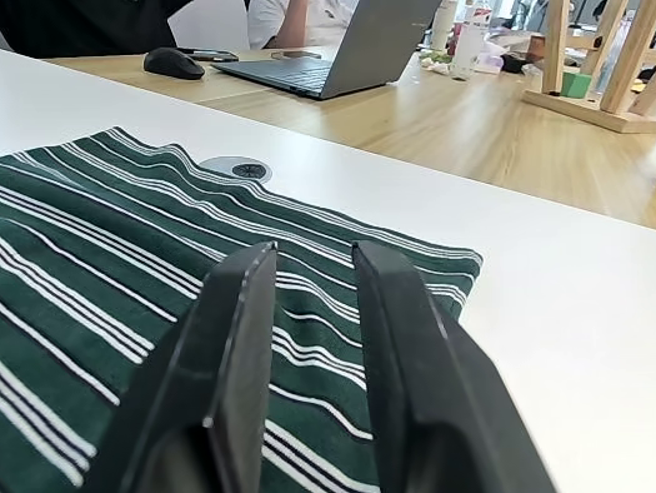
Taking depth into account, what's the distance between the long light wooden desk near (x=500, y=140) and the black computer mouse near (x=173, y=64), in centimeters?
Straight line: 49.3 cm.
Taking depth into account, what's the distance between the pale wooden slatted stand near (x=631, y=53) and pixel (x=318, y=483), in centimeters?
Straight line: 74.5 cm.
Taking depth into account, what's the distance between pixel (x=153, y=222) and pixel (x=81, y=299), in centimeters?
Straight line: 6.7 cm.
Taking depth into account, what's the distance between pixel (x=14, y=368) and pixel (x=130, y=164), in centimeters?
Straight line: 18.2 cm.
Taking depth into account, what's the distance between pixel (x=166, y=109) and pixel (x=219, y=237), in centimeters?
Straight line: 28.0 cm.
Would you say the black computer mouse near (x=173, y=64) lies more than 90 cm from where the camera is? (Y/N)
N
